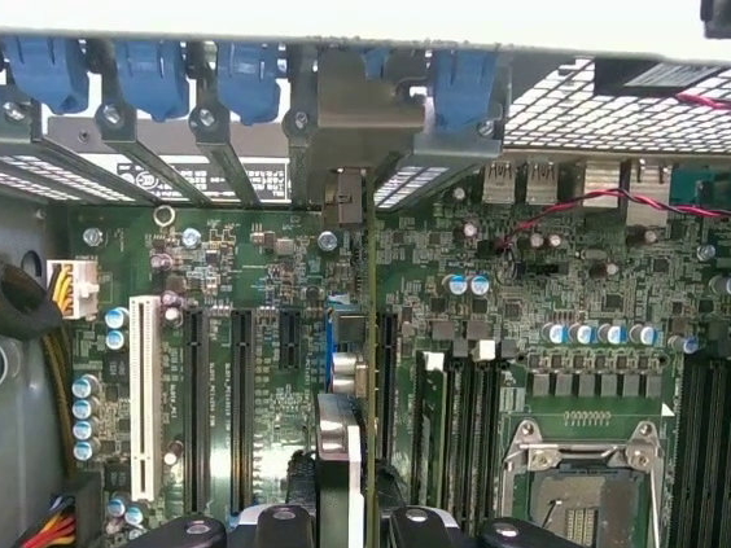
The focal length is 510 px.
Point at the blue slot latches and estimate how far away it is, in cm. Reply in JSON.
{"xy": [148, 71], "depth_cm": 9.5}
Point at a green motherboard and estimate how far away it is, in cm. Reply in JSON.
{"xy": [239, 259], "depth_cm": 22.0}
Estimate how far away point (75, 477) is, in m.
0.22
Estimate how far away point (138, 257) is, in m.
0.22
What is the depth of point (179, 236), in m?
0.22
